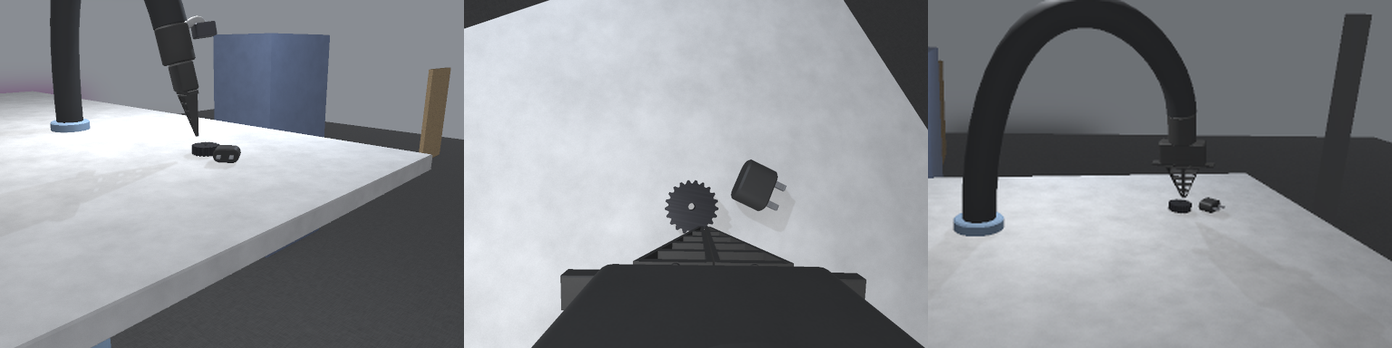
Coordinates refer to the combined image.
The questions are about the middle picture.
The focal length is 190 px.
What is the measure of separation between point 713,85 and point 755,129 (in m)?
0.070

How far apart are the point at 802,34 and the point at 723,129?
16.5cm

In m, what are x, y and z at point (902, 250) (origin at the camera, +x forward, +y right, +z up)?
(0.219, 0.234, -0.087)

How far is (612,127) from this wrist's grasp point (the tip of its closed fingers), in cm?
14.1

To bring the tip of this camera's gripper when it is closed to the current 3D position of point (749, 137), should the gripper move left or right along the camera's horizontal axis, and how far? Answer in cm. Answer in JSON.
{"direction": "right", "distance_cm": 5.3}

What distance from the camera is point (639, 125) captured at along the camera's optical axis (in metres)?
0.208

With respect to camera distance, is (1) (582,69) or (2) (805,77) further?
(2) (805,77)

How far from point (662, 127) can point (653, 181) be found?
0.060 m

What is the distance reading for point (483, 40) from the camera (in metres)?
0.204

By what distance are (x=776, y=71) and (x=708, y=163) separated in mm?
142

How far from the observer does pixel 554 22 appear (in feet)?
0.702

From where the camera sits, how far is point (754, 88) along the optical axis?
0.747 feet

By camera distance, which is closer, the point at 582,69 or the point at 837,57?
the point at 582,69

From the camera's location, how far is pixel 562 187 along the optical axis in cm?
19.2

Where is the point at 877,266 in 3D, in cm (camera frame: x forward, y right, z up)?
(21.4, 20.1, -10.2)

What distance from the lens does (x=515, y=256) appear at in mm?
181

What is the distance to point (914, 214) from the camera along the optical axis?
0.226 metres

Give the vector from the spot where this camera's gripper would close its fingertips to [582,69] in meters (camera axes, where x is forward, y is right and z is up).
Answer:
(0.045, -0.131, 0.160)

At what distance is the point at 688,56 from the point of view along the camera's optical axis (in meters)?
0.225

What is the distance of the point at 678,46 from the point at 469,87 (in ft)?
0.725

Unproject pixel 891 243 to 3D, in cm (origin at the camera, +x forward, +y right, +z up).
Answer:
(21.9, 22.2, -7.9)

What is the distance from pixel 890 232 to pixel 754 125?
0.198m

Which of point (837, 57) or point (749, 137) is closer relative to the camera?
point (749, 137)

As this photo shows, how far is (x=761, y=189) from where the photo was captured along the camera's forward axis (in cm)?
18.7
